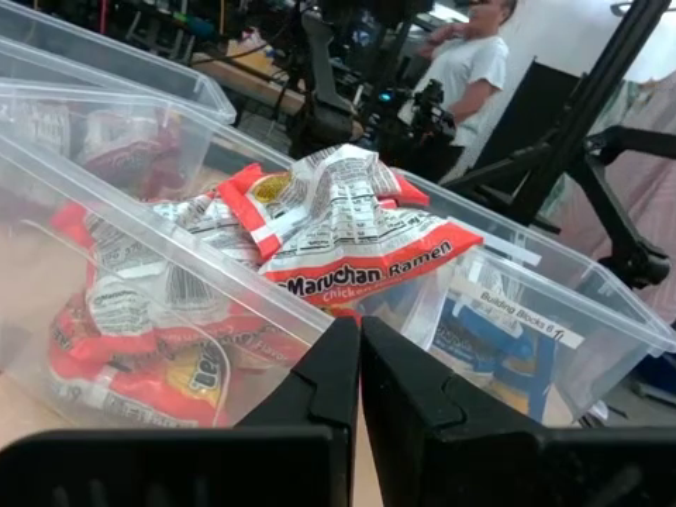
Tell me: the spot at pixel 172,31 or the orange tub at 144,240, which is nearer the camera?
The orange tub at 144,240.

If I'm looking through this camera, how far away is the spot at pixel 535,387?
37.7cm.

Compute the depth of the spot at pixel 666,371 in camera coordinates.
306.8cm.

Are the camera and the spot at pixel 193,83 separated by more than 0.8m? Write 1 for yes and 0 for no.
0

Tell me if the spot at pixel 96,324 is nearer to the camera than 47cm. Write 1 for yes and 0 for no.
1

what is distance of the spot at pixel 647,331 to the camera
35.5cm.

